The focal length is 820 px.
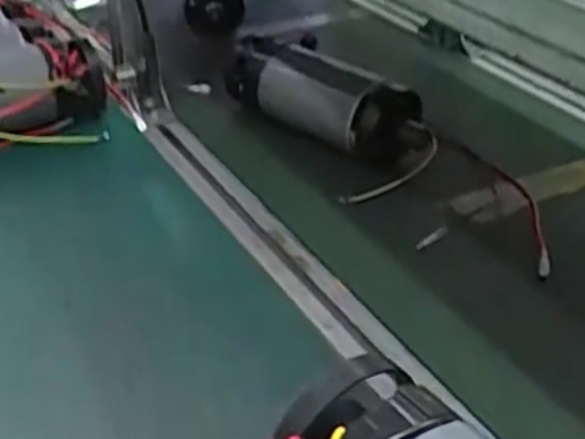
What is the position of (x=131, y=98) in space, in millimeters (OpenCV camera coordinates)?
(-187, -140, 952)

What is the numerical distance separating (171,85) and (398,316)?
532 millimetres

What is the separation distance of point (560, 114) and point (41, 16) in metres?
0.71

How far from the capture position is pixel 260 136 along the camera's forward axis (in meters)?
0.93

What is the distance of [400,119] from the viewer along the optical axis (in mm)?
829

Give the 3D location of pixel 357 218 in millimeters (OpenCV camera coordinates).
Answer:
(61, -1, 763)

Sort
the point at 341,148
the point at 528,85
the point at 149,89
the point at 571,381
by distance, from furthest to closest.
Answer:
the point at 528,85 > the point at 149,89 > the point at 341,148 > the point at 571,381

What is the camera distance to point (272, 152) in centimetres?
89.9

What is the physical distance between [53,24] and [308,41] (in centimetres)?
32.9

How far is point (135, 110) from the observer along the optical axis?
3.163 ft

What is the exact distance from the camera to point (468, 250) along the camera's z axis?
69.9 cm

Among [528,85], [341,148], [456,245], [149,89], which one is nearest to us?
[456,245]

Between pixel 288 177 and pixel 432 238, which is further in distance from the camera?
pixel 288 177

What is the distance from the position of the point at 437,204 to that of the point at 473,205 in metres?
0.03

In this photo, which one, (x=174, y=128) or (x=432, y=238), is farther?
(x=174, y=128)

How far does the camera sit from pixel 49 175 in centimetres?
85.8

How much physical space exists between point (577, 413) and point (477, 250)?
0.604 ft

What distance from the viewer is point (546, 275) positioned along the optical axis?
26.65 inches

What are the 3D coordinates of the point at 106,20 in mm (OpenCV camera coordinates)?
(-286, -306, 1260)

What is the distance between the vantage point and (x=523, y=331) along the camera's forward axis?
1.997 ft

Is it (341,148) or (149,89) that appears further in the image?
(149,89)

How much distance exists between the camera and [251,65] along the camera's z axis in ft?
3.09

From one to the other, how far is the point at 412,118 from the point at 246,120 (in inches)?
9.50
